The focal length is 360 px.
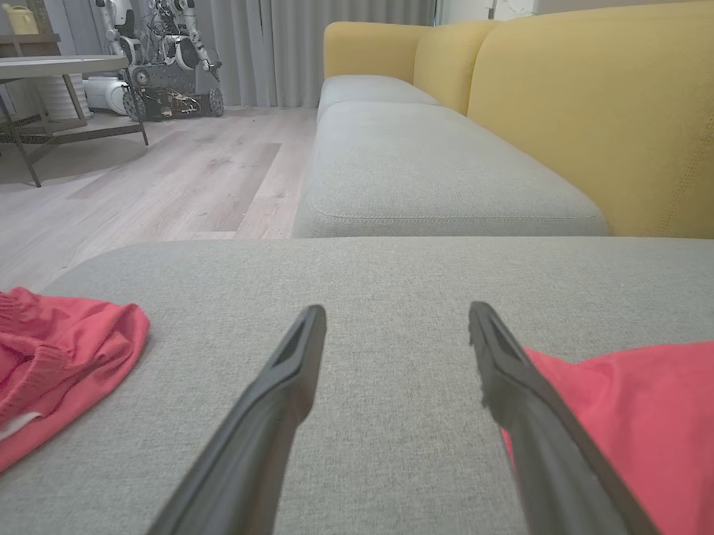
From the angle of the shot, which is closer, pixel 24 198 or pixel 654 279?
pixel 654 279

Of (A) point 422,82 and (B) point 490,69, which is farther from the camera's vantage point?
(A) point 422,82

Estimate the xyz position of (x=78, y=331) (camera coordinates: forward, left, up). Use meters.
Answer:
(0.250, 0.182, -0.042)

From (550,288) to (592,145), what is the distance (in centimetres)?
56.7

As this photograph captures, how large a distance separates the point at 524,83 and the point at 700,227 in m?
0.652

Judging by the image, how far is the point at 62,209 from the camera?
140.9 centimetres

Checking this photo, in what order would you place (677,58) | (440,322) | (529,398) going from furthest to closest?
(677,58) > (440,322) > (529,398)

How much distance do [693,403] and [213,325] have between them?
12.42 inches

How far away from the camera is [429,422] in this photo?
0.675ft

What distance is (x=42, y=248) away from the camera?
3.817ft

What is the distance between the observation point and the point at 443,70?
176.1 centimetres

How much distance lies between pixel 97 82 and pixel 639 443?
144.15 inches

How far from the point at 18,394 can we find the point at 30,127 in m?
2.941

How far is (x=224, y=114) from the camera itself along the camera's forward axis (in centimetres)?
308.9

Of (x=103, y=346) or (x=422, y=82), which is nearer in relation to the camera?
(x=103, y=346)

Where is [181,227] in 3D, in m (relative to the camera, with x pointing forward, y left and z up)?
(1.294, 0.589, 0.133)

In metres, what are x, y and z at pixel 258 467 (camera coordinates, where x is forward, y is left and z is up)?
(0.062, 0.017, -0.035)

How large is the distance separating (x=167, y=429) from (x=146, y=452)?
15 millimetres

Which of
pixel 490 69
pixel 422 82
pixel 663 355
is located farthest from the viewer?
pixel 422 82

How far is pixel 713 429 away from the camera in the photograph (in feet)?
0.517

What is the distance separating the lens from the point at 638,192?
0.591m

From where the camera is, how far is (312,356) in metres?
0.089

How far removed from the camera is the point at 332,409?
21.7cm
